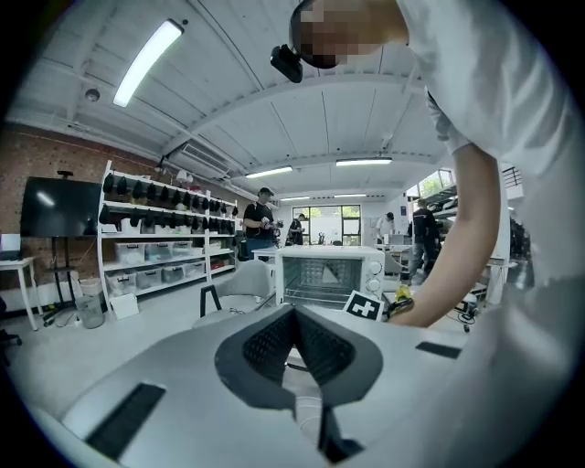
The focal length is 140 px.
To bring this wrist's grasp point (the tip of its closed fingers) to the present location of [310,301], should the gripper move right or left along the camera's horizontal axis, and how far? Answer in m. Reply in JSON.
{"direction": "right", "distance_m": 0.080}

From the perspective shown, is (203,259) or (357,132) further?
(203,259)

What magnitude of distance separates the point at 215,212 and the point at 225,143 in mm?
1606

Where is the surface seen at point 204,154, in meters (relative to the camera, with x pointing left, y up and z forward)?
(1.807, 1.692, 2.372)

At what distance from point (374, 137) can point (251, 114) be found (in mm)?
2298

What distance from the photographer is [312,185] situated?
4689 millimetres

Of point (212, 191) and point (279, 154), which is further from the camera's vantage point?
point (212, 191)

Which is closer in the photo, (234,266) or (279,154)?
(279,154)

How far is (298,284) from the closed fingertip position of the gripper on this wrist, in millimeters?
710

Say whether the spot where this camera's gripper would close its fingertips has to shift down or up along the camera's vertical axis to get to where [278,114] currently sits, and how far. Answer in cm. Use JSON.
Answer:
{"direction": "up", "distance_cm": 199.0}

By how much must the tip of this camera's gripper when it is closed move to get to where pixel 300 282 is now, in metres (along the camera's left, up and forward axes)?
(-0.048, -0.227, 0.680)

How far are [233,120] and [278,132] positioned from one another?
0.84m

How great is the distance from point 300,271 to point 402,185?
5.36 m

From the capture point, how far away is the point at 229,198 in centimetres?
427.5

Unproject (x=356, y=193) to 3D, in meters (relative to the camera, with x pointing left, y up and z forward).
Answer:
(-2.380, 1.523, 4.573)

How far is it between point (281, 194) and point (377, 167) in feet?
10.60

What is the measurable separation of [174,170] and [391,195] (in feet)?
23.04

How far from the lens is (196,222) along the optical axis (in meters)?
2.48

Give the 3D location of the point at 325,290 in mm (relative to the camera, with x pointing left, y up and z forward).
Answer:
(-193, -302, 719)

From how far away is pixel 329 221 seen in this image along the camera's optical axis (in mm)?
4841

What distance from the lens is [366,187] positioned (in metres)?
4.28

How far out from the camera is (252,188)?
484.1cm

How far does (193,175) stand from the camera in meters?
2.89

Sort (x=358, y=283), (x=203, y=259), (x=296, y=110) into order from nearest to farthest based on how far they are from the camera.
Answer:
(x=358, y=283), (x=296, y=110), (x=203, y=259)

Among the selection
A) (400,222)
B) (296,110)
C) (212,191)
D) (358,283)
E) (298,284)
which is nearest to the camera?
(358,283)

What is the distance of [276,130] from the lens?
7.095ft

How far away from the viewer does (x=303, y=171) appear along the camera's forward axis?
3780 mm
